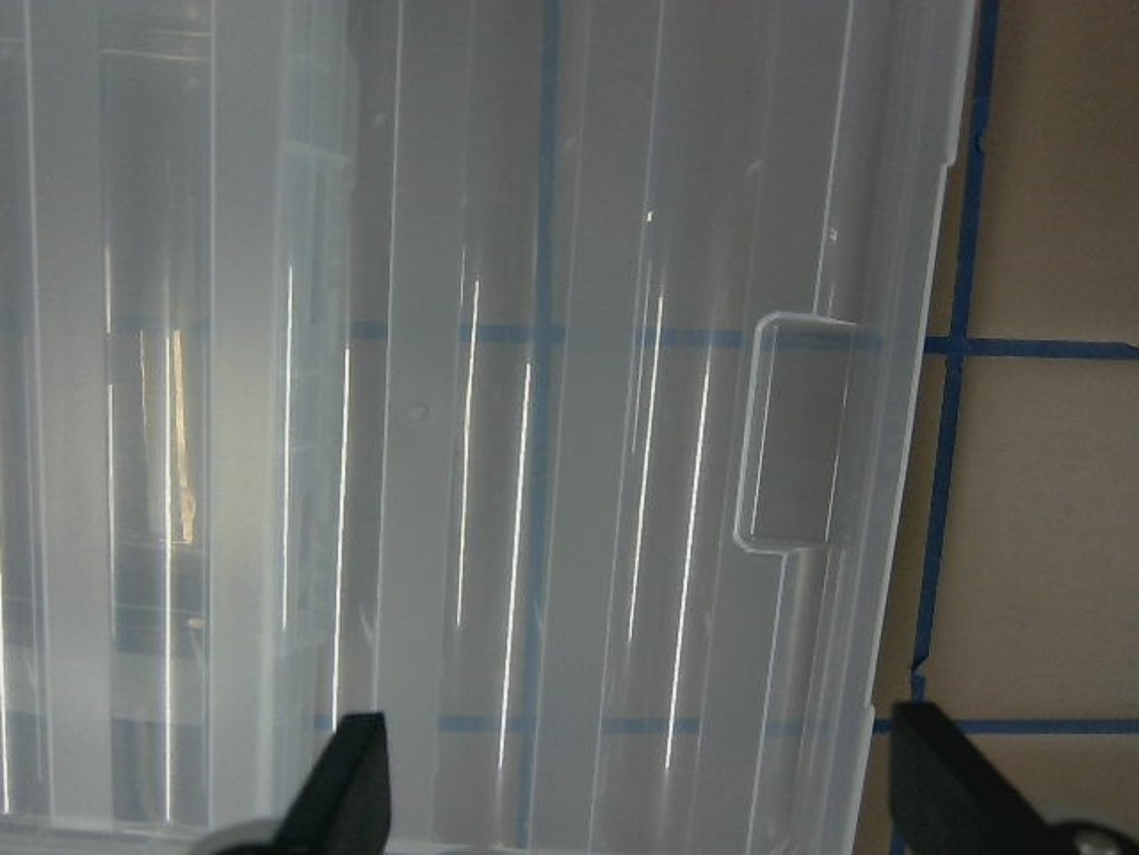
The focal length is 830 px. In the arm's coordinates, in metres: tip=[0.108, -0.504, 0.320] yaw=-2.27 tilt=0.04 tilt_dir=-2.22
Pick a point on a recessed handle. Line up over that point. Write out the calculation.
Recessed handle: at (791, 439)
Where the gripper would land: (575, 466)
Offset right in the picture ≈ 0.126 m
Offset up in the picture ≈ 0.013 m
Picture right, in the arm's axes = (cos(yaw), sin(yaw)) = (cos(-2.27), sin(-2.27)) = (-0.644, -0.765)
Picture up, in the arm's axes = (-sin(yaw), cos(yaw)) = (0.765, -0.644)
Move = offset right × picture right + offset up × picture up = 0.126 × (-0.644, -0.765) + 0.013 × (0.765, -0.644) = (-0.071, -0.105) m
Goal = tip + move = (0.108, -0.504) + (-0.071, -0.105) = (0.037, -0.609) m
Distance to move = √((-0.071)² + (-0.105)²) = 0.127 m
Already lined up (within 0.02 m)? 0.127 ≥ 0.02, so no
